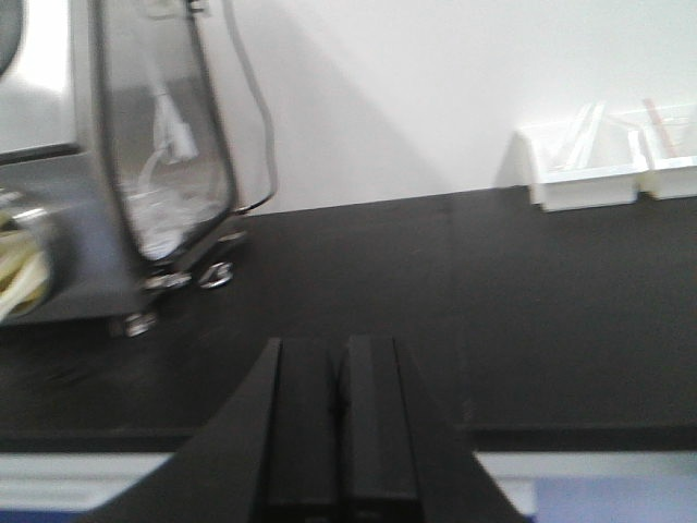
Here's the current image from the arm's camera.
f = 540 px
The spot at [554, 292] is 0.0 centimeters above the work surface.
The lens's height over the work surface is 27.8 centimeters.
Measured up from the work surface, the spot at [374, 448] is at 22.3 centimeters.
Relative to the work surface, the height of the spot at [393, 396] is 22.2 centimeters.
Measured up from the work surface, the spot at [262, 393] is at 22.6 centimeters.
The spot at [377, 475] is 22.4 centimeters above the work surface.
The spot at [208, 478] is 23.0 centimeters above the work surface.
